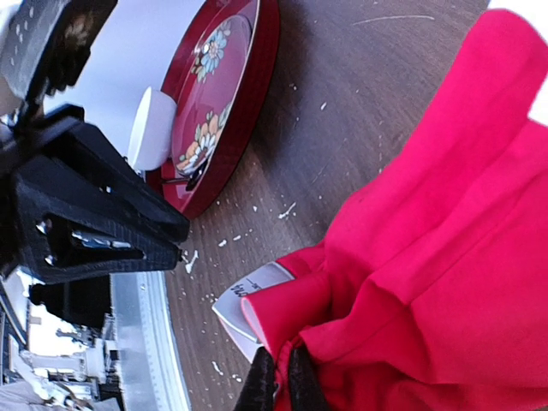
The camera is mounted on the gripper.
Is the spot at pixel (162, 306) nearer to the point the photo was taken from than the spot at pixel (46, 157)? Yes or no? No
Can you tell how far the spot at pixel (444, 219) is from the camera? Somewhere near 88 millimeters.
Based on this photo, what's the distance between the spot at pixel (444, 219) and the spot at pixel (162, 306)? approx 345 millimeters
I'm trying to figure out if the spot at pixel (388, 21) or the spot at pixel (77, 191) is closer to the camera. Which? The spot at pixel (77, 191) is closest.
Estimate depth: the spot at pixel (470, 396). Close to 67 millimeters.
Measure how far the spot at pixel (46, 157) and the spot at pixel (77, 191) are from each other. 23 millimeters or so.
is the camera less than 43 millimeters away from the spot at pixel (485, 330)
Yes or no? No
